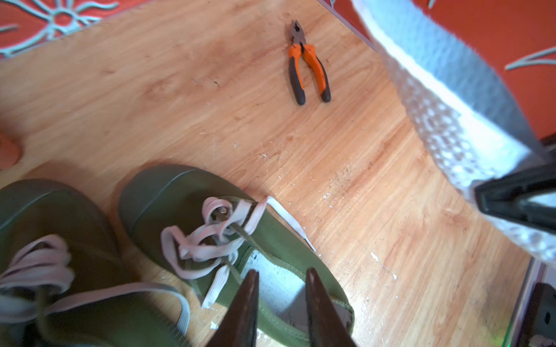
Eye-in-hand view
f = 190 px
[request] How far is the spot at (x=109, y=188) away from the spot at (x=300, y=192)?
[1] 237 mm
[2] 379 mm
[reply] [1]
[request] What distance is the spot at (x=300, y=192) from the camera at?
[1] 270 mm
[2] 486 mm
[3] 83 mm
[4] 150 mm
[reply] [1]
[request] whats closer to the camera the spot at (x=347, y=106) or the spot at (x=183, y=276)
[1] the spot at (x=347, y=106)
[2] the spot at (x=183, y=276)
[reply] [2]
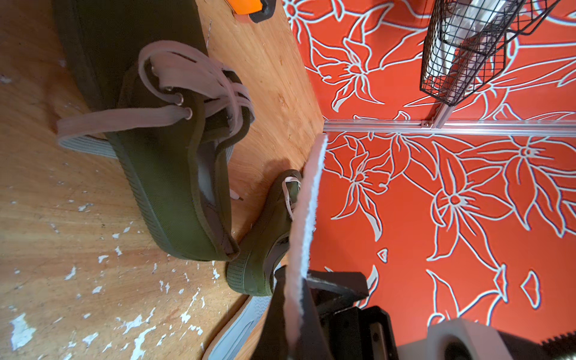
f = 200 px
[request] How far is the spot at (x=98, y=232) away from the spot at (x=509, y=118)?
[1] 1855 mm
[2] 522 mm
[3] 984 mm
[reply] [3]
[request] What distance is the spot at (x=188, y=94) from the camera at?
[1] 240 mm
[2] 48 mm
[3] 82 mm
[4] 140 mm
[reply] [4]
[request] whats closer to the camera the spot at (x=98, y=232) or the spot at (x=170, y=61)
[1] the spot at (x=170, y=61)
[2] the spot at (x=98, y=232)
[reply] [1]
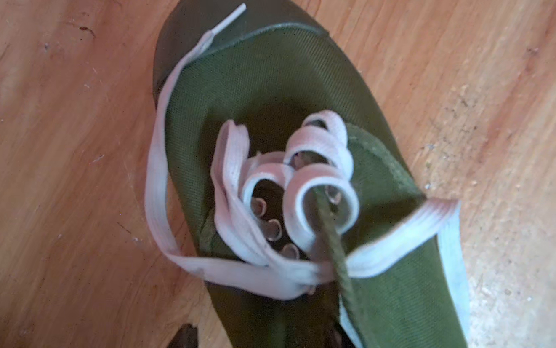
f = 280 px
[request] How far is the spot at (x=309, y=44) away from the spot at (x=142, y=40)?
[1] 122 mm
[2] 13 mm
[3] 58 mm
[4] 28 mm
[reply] [1]
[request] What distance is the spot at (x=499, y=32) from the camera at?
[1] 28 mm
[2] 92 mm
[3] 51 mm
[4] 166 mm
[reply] [4]
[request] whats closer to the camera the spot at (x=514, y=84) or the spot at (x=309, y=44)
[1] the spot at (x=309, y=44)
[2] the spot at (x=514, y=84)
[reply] [1]
